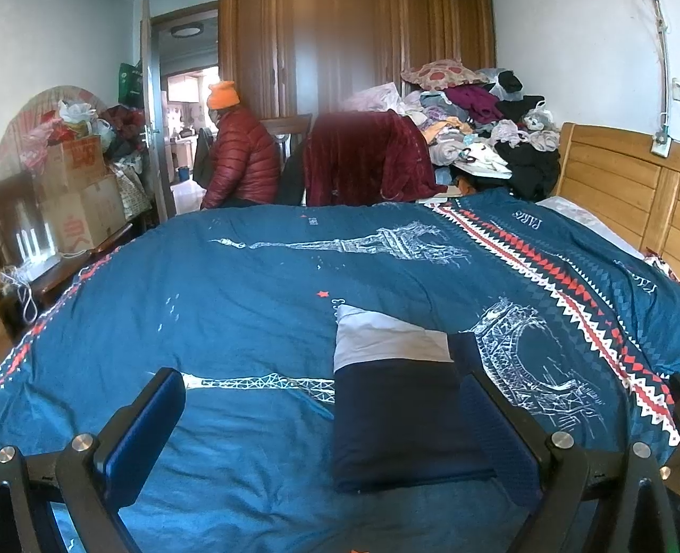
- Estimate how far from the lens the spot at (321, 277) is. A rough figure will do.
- Approx. 3 ft.
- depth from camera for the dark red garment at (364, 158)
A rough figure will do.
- Approx. 5 ft.
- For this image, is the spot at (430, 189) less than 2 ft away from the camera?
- No.
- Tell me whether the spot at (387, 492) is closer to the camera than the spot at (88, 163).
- Yes.
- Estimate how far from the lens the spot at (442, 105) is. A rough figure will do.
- Approx. 5 ft.
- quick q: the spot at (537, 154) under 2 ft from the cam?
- No.
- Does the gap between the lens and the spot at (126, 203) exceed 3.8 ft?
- Yes.
